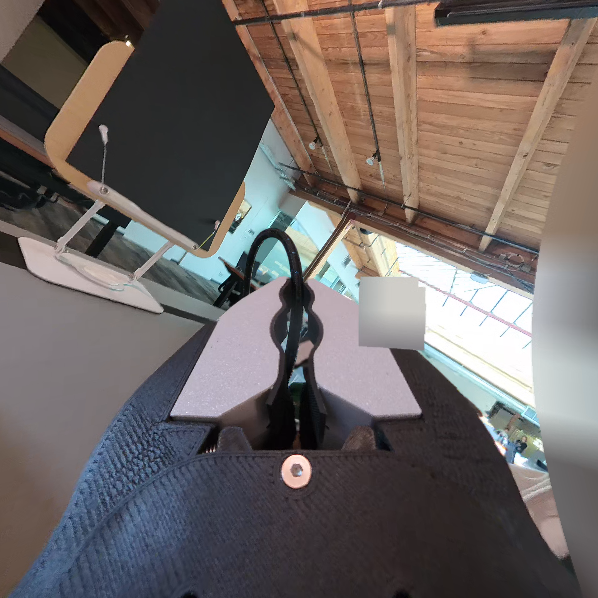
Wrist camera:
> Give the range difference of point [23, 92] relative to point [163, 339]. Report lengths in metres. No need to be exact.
1.1
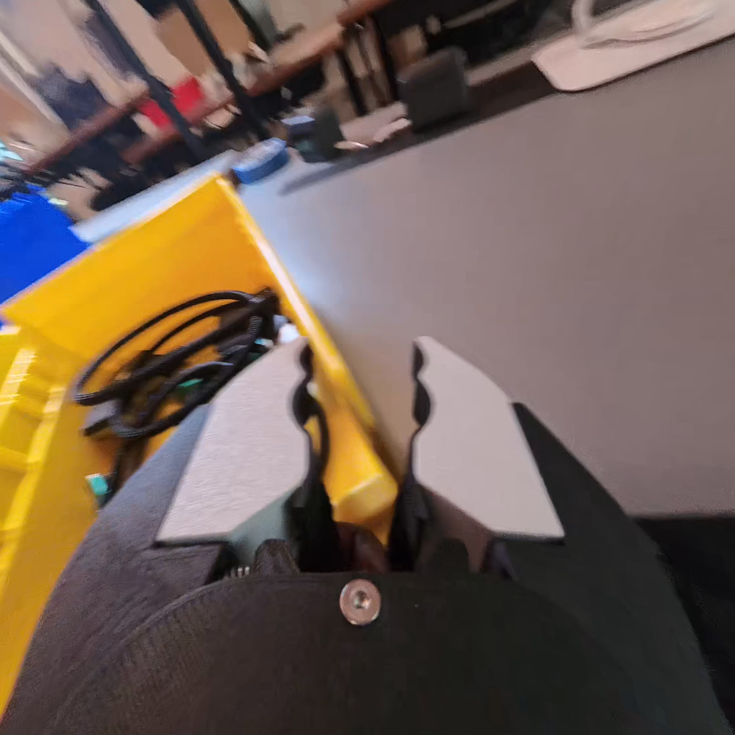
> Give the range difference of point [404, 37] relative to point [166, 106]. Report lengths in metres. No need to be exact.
1.4
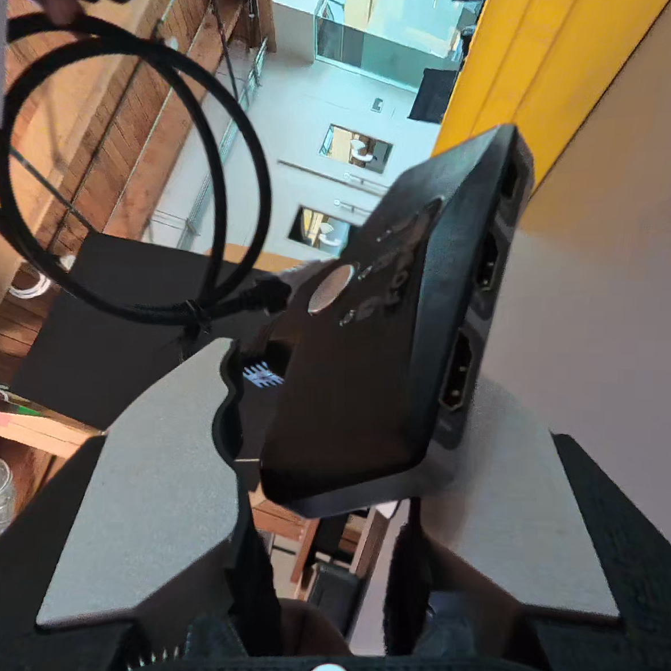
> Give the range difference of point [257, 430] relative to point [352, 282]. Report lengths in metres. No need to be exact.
0.5
